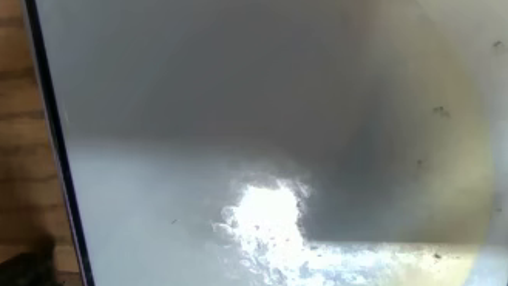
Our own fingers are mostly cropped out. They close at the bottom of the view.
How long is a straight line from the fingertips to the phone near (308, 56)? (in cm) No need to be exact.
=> around 4 centimeters
